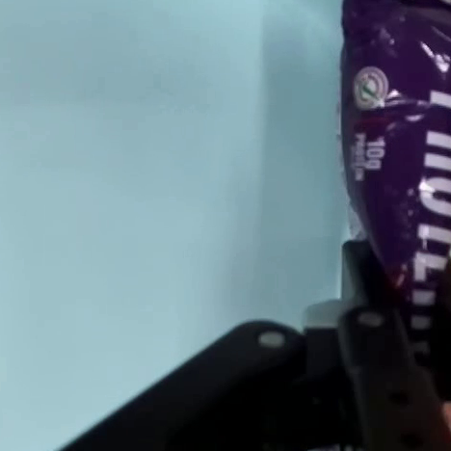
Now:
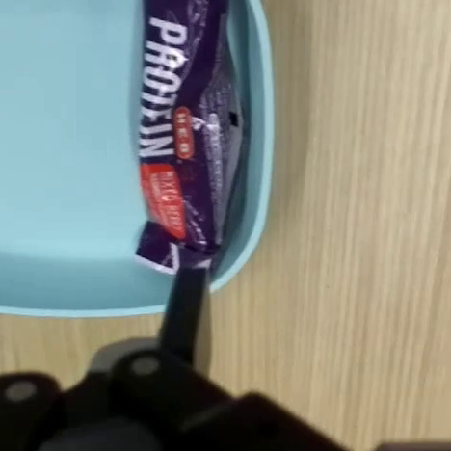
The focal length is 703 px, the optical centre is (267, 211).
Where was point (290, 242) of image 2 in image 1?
hidden
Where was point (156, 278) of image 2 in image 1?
out of view
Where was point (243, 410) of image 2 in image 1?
on the gripper
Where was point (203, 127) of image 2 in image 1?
hidden
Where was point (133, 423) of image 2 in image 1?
on the gripper
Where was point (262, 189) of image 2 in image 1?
hidden
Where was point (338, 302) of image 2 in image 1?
out of view
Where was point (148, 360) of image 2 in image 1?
on the gripper
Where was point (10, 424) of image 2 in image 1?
on the gripper
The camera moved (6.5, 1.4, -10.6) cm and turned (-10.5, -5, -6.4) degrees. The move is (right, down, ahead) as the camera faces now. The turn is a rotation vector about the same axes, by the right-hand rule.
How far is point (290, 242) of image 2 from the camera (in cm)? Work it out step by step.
Match in image 1: hidden, so can't triangulate
Depth ≈ 35.1 cm
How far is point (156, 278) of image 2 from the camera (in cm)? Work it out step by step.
Match in image 1: out of view, so can't triangulate
Depth ≈ 34.5 cm
